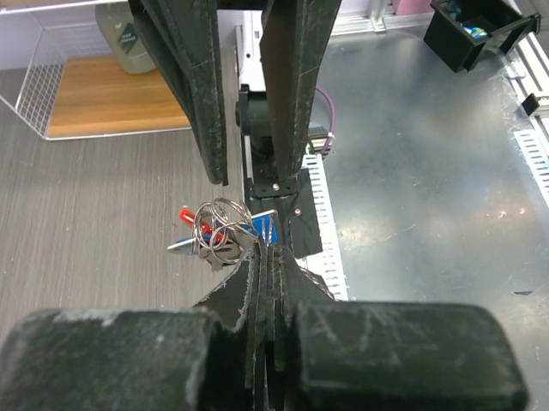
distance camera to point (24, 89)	22.1 in
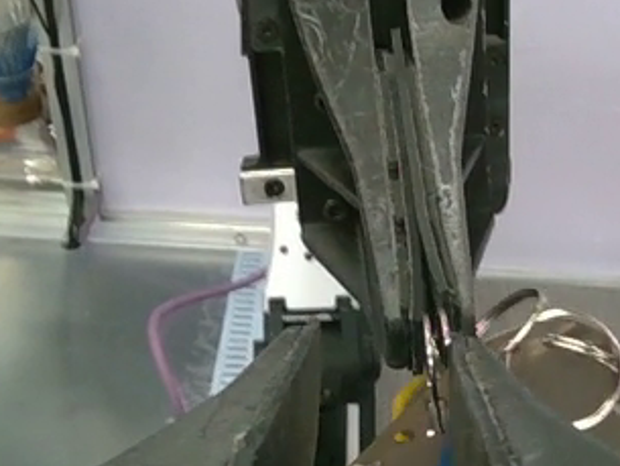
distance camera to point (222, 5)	29.4 in
